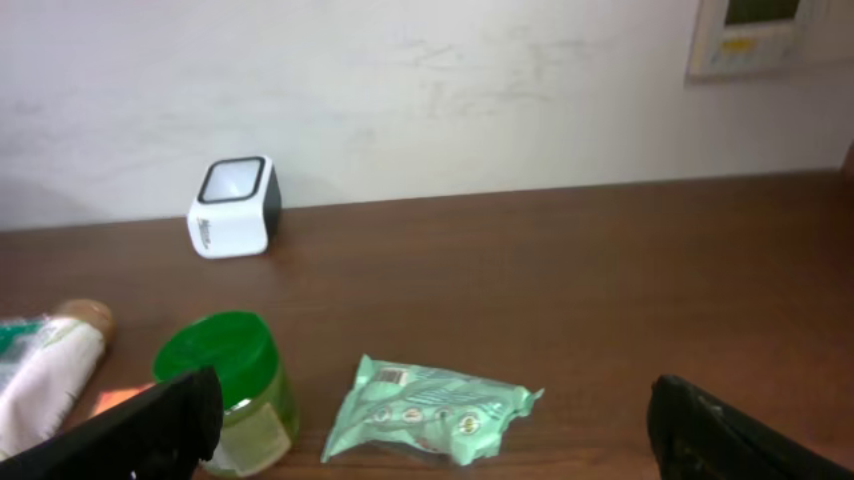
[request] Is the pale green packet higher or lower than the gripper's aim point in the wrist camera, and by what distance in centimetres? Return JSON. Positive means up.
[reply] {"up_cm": -12.2}
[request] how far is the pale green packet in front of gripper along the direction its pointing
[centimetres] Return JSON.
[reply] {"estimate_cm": 11.2}
